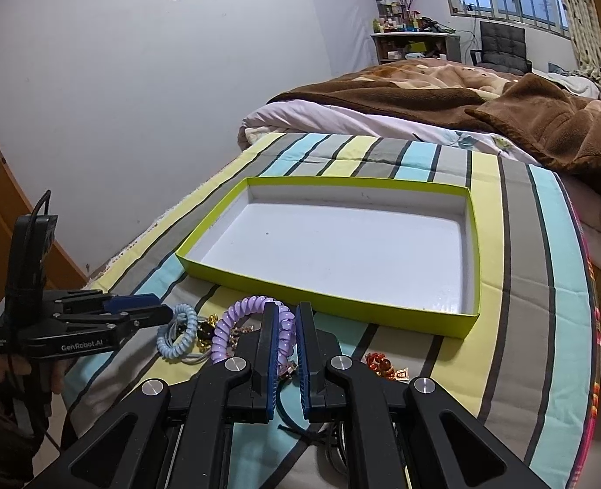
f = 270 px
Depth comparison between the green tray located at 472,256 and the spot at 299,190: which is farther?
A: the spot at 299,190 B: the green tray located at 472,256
A

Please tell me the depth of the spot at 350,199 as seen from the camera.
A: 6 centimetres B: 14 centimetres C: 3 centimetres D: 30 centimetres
D

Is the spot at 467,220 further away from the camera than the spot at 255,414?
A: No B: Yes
B

